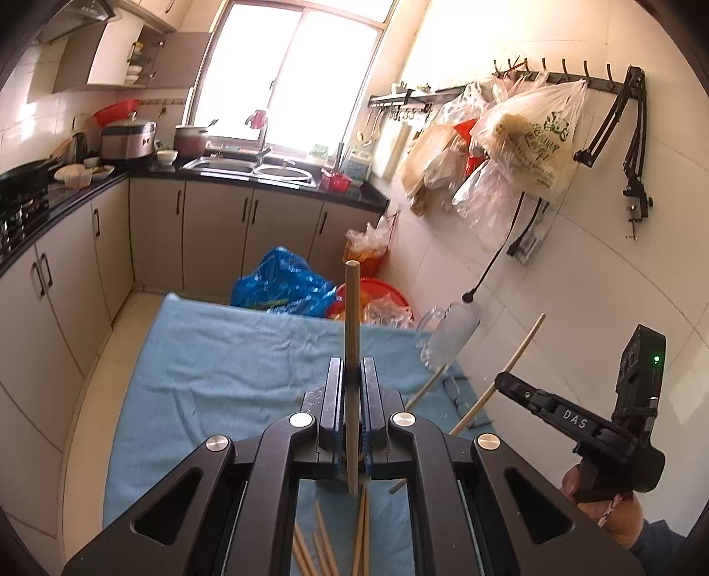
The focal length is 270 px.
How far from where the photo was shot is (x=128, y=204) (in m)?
1.02

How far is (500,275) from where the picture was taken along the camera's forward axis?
2.265 ft

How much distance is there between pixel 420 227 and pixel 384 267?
0.32 m

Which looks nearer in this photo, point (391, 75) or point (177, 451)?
point (177, 451)

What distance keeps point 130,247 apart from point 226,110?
1.08 meters

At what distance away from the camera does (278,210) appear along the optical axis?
130.1 centimetres

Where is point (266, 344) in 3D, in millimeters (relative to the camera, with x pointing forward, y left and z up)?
(505, 166, -94)

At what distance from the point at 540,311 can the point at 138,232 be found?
1.78 m

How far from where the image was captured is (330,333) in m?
0.59

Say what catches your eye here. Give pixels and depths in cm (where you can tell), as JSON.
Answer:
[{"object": "blue cloth", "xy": [222, 368], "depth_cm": 41.9}, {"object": "white tiled wall", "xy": [598, 275]}, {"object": "wooden chopstick", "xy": [352, 319]}]

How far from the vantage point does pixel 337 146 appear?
1.67 m

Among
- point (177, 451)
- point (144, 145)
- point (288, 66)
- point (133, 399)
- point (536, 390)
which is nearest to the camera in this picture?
point (536, 390)

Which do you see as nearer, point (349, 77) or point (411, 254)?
point (411, 254)

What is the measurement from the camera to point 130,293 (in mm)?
1283

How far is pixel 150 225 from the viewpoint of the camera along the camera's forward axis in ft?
3.72

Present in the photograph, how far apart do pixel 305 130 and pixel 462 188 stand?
4.550 feet

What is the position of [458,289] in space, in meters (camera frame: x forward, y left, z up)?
(0.851, -0.348, 0.018)

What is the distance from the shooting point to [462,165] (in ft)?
2.64
